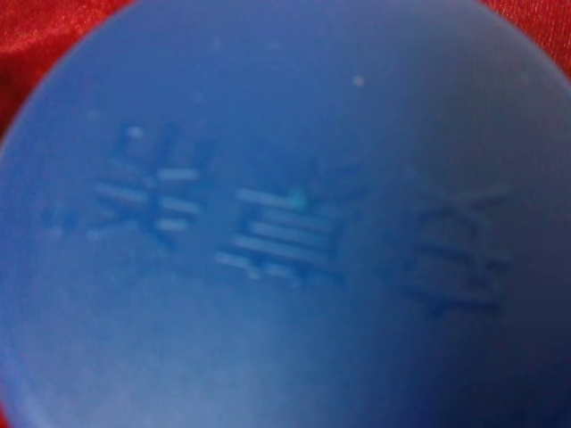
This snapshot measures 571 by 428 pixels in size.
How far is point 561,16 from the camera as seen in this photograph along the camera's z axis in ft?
0.746

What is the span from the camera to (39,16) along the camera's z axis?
244 millimetres

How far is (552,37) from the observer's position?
0.740 feet

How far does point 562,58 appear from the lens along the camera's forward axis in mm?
223

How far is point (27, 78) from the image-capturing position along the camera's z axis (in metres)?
0.236

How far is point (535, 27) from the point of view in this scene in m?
0.228
